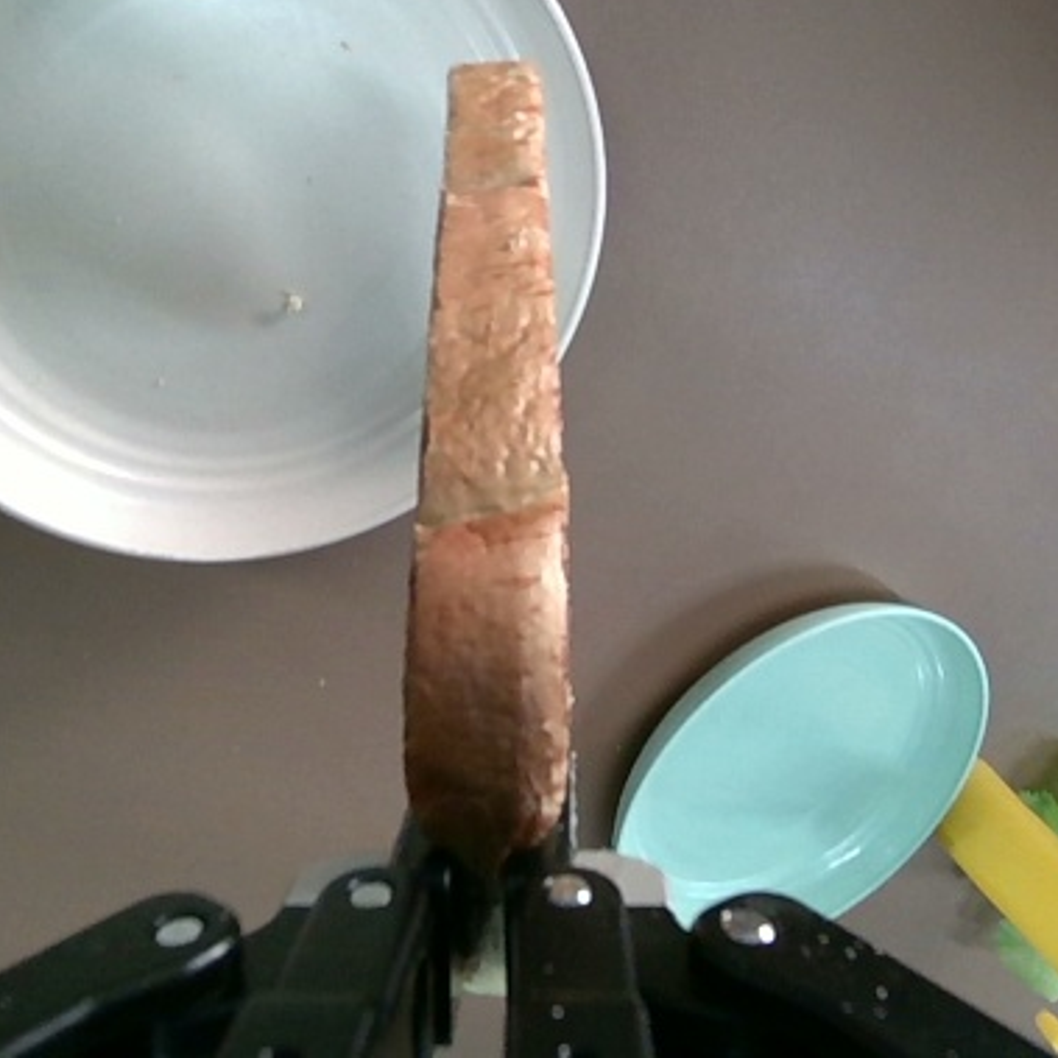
Question: Estimate how far from the lens the slice at (x=492, y=475) is. Report lengths in meters. Digits only.
Answer: 0.133

Question: Give the 3D distance separating the bare plate at (x=79, y=194) and the slice at (x=492, y=475). Report lengths in meters. Digits only.
Answer: 0.197

Question: What is the distance between the camera and the bare plate at (x=79, y=194), in meters? Digits only.
Answer: 0.279

Question: Compared to 0.03m, is the slice at (x=492, y=475) wider?
Answer: No

